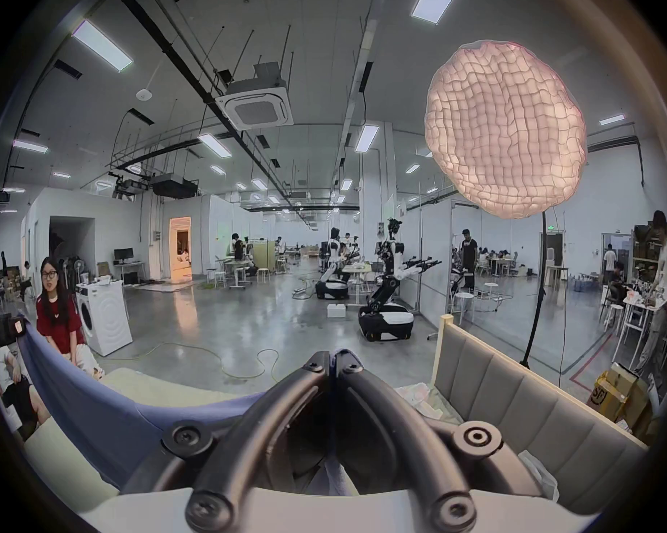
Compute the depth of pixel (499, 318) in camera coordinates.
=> 282.8 cm
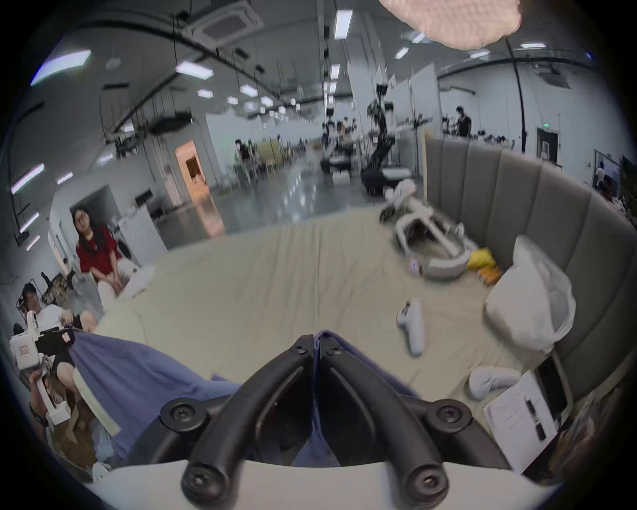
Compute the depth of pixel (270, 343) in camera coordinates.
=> 41.8 cm
